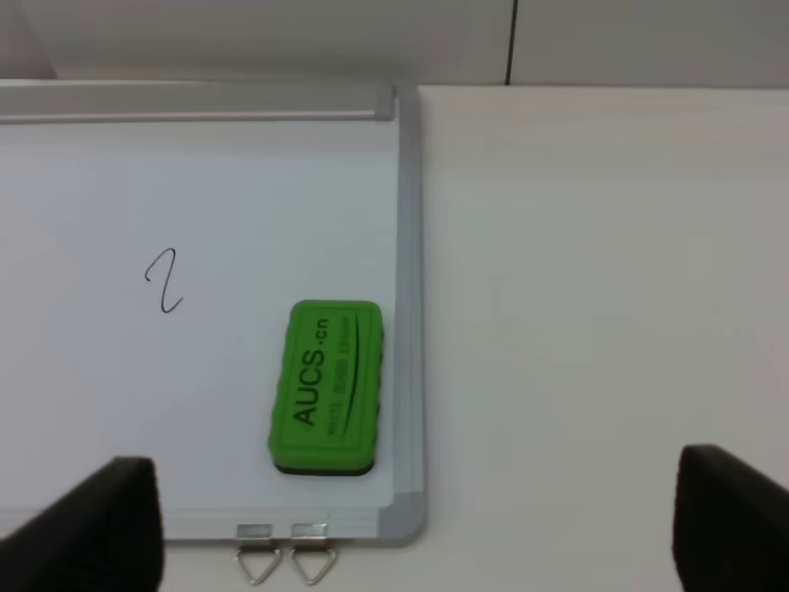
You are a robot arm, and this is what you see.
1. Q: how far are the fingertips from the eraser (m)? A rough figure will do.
0.32
